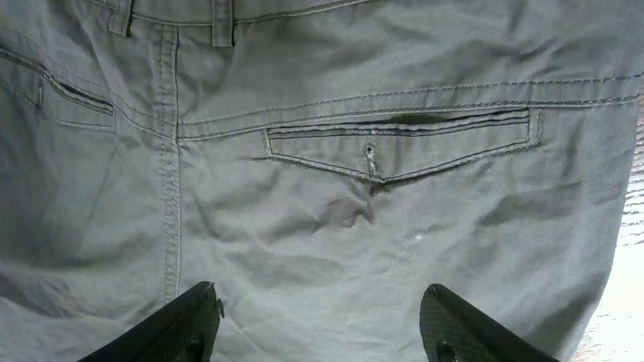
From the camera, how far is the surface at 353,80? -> 17 cm
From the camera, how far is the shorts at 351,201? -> 20 cm
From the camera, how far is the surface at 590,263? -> 17 cm
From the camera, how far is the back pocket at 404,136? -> 17 cm
